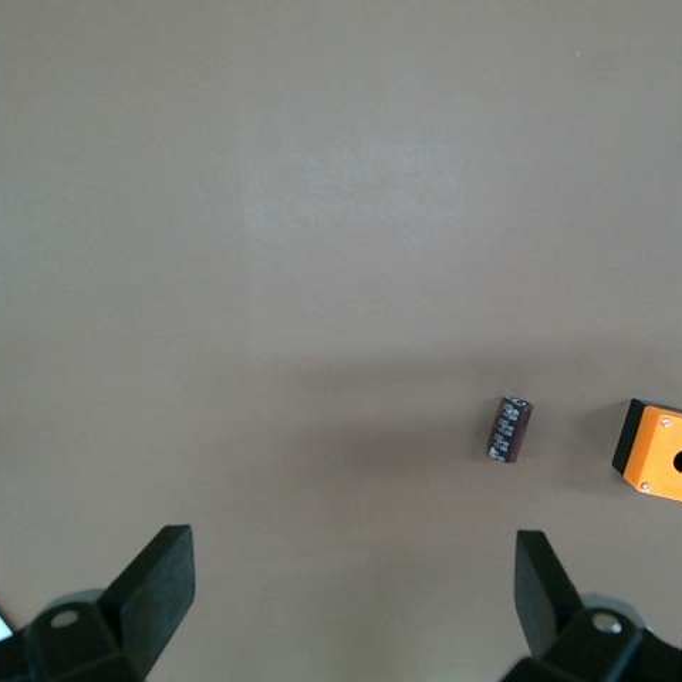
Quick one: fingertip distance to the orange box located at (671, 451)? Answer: 43 centimeters
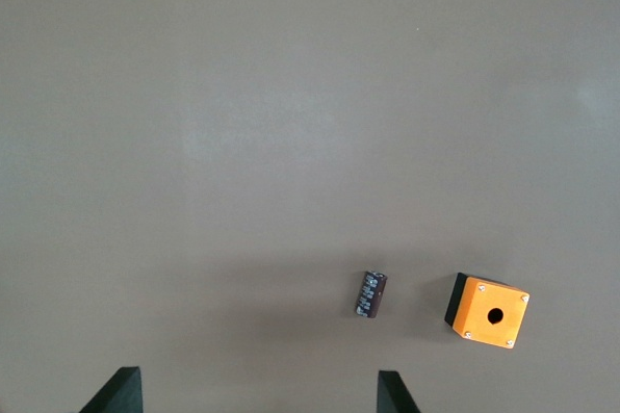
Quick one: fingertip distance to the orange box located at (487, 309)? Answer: 44 centimeters
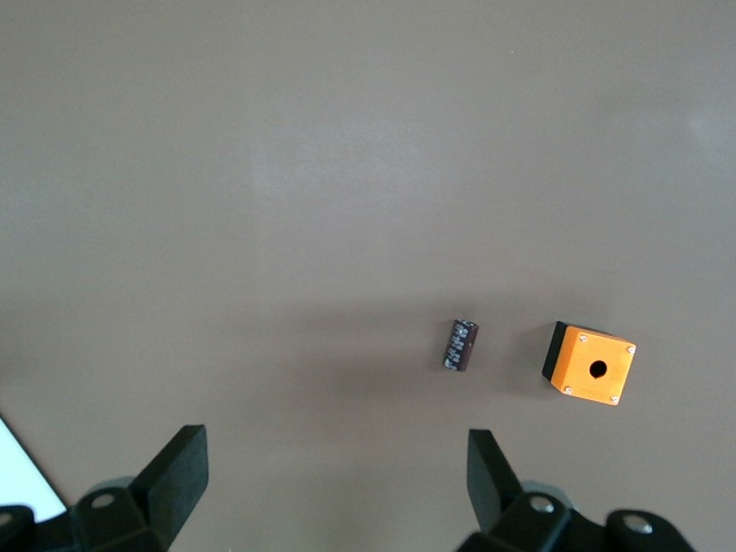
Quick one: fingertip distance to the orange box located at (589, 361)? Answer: 44 centimeters
